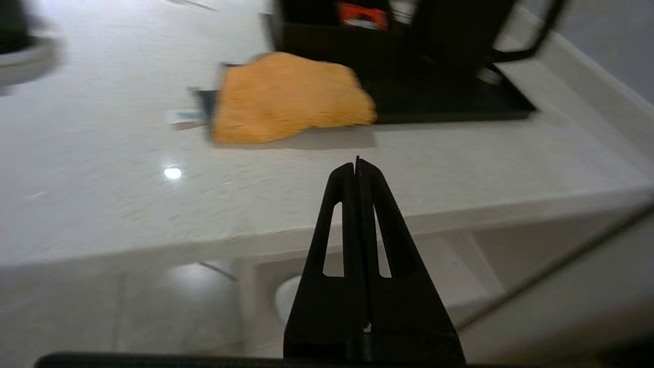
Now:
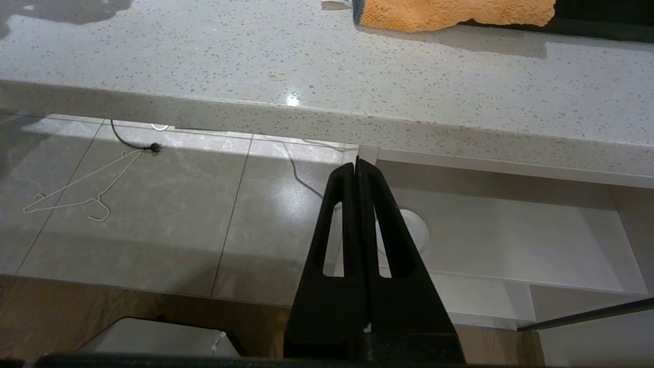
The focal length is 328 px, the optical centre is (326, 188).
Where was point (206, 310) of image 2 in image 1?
out of view
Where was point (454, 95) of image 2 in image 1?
[311, 197]
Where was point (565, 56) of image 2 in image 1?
[391, 142]
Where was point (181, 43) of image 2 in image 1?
[5, 196]
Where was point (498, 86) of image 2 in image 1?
hidden
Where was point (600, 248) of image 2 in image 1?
[465, 264]
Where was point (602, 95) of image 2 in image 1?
[423, 171]
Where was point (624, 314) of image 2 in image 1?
[495, 312]
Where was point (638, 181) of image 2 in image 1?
[464, 231]
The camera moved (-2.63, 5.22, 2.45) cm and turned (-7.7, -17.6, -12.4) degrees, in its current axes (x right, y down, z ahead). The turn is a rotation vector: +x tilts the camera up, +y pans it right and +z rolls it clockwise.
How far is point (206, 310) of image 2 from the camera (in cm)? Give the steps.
In image 1: out of view, so can't triangulate
Depth ~ 100.7 cm
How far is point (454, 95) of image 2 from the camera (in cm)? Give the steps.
In image 1: (311, 197)
Lens distortion: small
With the camera's turn undone = (311, 197) rotated by (7.7, 17.6, 12.4) degrees = (417, 160)
Shift in y = 160 - 95 = 65 px
Pixels from centre = 160 - 188 = -28 px
Depth = (focal length * move down - pixels from centre * move ahead) / shift = (328 * 5.22 - (-28) * 2.45) / 65 = (1712.16 - (-68.6)) / 65 = 1780.76 / 65 = 27.4 cm
